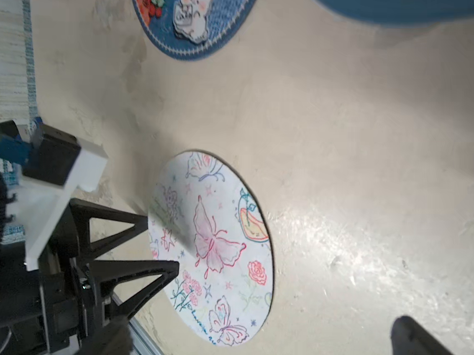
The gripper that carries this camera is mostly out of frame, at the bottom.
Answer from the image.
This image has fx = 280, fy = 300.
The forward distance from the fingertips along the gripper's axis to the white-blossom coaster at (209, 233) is 154 mm.
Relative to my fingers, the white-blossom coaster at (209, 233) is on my left.
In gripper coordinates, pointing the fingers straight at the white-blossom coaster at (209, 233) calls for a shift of 51 mm left and 76 mm down.
